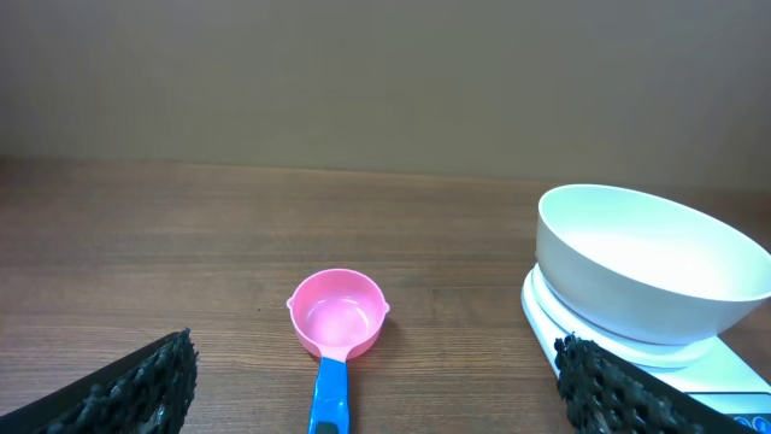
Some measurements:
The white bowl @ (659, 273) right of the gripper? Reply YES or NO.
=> YES
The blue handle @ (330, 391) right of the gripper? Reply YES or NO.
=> NO
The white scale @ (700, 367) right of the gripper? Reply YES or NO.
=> YES
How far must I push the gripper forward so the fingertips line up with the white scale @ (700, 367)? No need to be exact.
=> approximately 0.14 m
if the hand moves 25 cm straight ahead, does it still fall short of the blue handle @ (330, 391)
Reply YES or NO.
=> NO
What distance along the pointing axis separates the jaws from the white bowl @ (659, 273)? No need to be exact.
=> approximately 0.23 m
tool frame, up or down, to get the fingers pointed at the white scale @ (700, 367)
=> down
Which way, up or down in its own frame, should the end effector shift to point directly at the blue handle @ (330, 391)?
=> down
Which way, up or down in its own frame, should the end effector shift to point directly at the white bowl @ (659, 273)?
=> down
